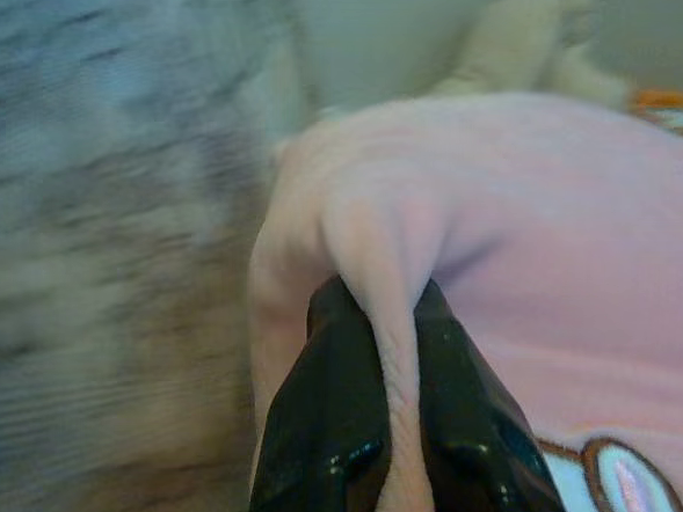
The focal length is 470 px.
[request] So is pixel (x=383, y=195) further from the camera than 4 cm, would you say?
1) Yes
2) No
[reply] 1
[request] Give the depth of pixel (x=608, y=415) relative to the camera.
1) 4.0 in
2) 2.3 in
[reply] 1
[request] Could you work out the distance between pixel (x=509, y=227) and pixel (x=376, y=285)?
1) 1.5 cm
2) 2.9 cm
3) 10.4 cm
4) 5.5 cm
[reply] 4
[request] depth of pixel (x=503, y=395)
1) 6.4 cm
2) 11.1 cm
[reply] 1
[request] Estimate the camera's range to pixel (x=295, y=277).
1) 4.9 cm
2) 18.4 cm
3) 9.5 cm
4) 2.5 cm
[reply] 3
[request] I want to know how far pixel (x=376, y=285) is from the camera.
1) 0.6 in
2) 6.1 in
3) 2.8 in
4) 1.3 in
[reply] 3
